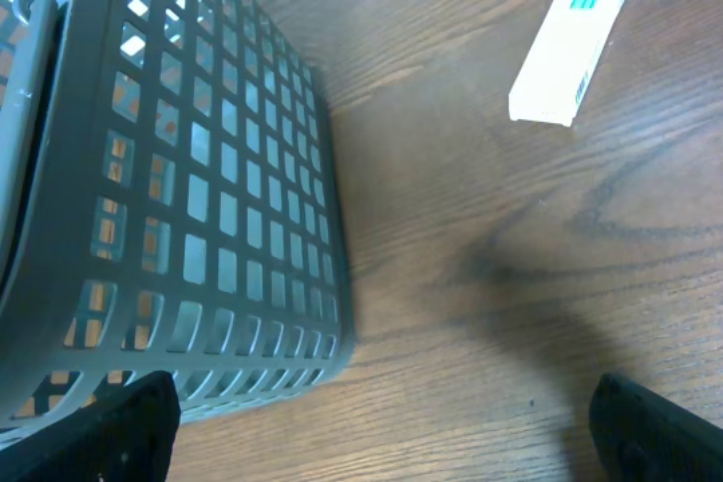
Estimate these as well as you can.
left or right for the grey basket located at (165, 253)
left
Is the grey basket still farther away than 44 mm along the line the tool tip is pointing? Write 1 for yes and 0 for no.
1
